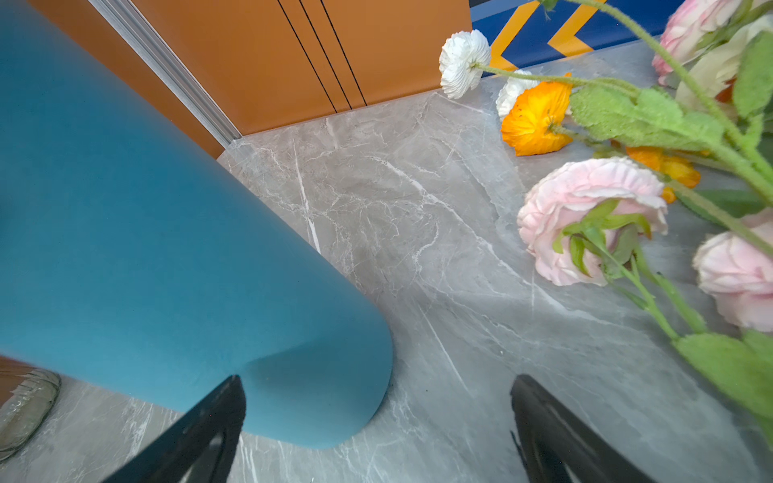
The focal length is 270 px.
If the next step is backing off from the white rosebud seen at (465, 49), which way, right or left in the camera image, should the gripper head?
Left.
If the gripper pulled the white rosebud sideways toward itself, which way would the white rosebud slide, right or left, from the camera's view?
Left.
